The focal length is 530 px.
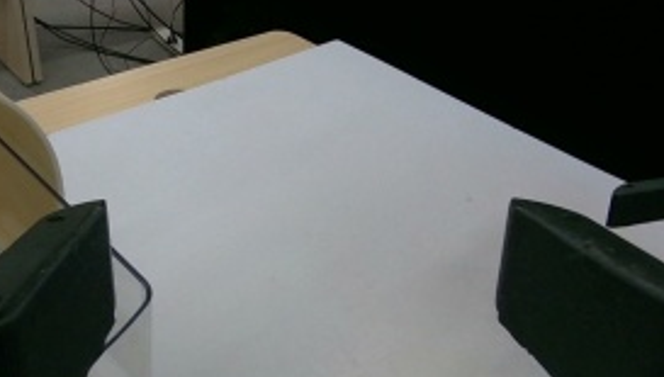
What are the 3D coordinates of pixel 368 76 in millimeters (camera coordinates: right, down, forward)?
(41, -133, 640)

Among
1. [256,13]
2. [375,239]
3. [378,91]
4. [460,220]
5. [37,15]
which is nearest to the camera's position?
[375,239]

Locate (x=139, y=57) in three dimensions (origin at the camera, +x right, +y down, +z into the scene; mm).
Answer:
(-751, -514, 1987)

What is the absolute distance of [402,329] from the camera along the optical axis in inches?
14.03

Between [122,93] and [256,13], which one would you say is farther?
[256,13]

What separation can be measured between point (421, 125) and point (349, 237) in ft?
0.672

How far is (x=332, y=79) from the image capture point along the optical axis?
2.033 feet

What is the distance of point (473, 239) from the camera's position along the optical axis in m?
0.444

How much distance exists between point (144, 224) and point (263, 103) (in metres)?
0.217

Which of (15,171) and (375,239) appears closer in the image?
(15,171)

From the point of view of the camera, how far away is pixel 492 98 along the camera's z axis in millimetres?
1046

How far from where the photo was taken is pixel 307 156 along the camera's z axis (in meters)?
0.490

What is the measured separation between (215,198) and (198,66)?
0.271 metres

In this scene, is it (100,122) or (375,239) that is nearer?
(375,239)

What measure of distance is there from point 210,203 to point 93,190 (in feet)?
0.303

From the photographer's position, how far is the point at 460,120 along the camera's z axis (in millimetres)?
599

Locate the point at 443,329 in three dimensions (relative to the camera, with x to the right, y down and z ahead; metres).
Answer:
(0.073, 0.094, 0.364)

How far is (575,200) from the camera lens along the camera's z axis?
516mm

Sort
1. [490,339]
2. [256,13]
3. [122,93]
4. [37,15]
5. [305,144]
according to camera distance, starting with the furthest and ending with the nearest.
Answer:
[37,15], [256,13], [122,93], [305,144], [490,339]

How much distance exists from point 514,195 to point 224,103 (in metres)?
0.292

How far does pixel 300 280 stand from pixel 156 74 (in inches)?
13.87

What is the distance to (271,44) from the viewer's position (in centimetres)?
71.5

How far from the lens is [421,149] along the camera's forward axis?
537 millimetres
